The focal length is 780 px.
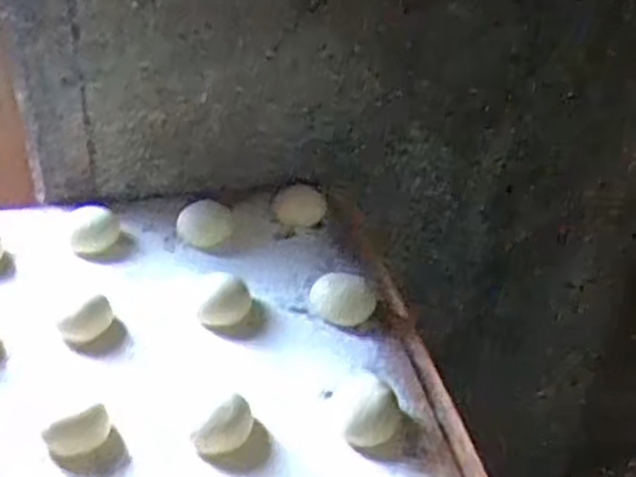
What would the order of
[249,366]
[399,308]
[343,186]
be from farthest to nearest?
[343,186] → [399,308] → [249,366]

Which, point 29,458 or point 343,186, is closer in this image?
point 29,458

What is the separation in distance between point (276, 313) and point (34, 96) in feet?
0.929

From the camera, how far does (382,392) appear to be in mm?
501

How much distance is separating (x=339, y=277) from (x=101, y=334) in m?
0.177

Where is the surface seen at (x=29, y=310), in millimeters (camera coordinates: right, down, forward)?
(-218, 54, 583)

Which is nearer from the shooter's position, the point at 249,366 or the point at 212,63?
the point at 249,366

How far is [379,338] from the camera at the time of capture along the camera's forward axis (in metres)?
0.575

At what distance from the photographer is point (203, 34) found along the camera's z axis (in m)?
0.639

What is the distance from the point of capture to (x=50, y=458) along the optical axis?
0.474 metres

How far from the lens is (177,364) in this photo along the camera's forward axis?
0.545 m

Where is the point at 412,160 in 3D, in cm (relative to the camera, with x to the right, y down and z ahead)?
(8.8, -7.3, 73.9)

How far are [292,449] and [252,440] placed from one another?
0.089 ft

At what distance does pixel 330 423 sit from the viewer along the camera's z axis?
50.4 centimetres

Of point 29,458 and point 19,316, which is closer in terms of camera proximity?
point 29,458

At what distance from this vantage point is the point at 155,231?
667mm

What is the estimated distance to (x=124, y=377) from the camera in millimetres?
530

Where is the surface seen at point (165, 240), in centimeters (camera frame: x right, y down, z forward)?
(-12.9, 0.2, 66.0)

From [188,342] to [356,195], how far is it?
0.906ft

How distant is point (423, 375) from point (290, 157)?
0.262 meters

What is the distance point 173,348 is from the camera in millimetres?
556

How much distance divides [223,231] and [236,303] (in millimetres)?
104

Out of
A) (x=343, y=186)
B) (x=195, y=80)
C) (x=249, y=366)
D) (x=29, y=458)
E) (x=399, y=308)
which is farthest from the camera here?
(x=343, y=186)
